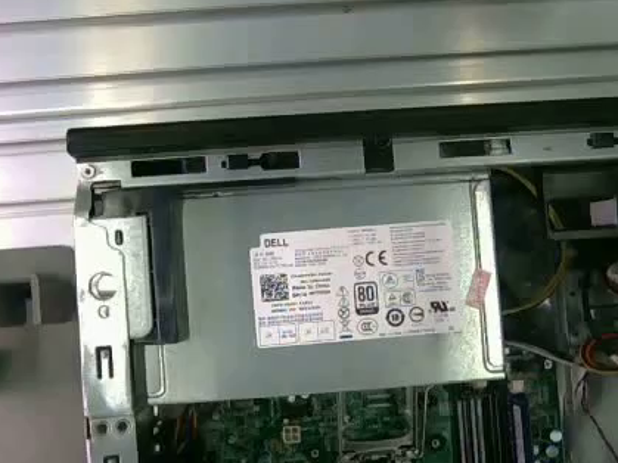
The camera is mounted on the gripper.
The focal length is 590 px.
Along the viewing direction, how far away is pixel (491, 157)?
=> About 22.3 cm from the camera.
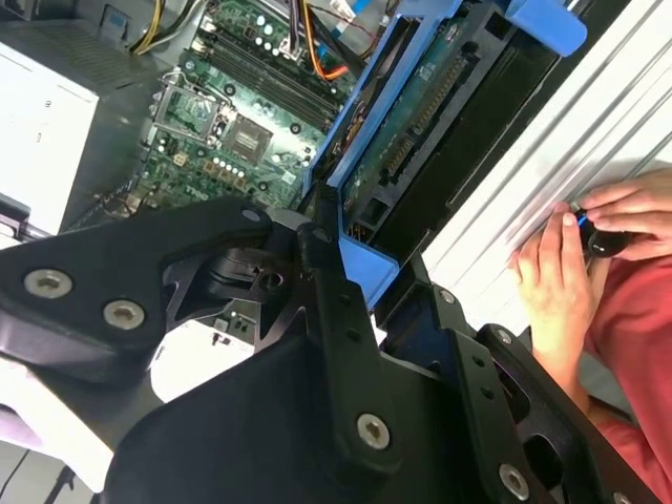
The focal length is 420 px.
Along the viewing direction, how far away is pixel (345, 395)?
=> About 6.6 cm from the camera.
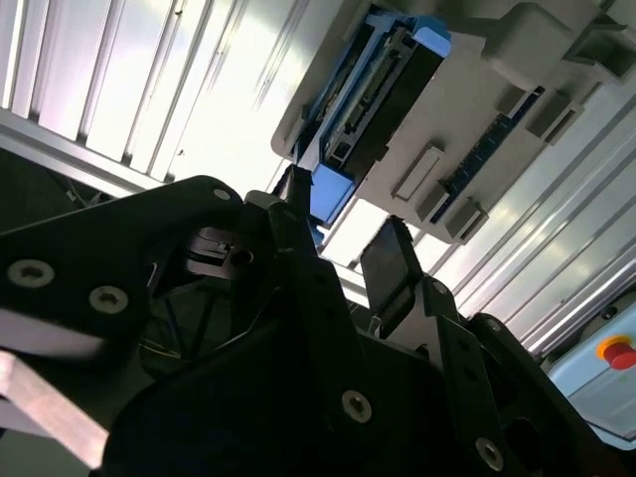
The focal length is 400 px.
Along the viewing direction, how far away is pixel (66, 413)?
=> About 5.9 cm from the camera.
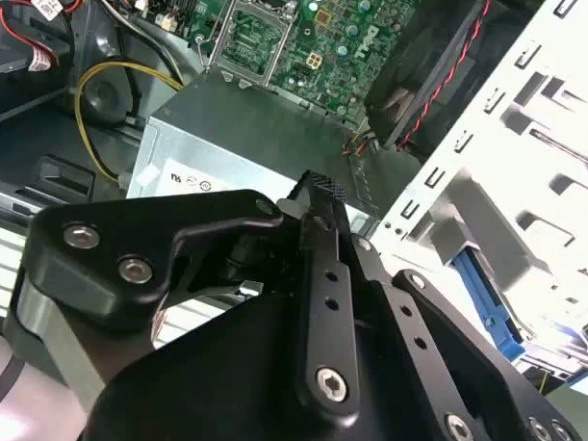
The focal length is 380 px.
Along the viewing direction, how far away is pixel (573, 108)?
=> About 31.7 cm from the camera.
